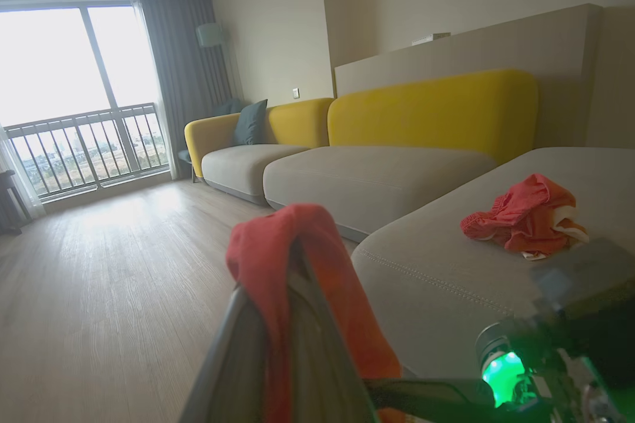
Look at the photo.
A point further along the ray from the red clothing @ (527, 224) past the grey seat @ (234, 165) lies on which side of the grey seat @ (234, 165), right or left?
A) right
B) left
B
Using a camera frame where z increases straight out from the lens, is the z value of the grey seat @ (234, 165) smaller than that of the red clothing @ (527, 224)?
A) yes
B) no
B
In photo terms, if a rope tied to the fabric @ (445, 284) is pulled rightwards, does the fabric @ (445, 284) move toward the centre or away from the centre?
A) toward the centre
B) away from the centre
B
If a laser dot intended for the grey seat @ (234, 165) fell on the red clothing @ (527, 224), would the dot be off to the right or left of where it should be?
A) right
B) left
A
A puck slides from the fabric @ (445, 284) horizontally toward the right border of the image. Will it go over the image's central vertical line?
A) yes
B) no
B
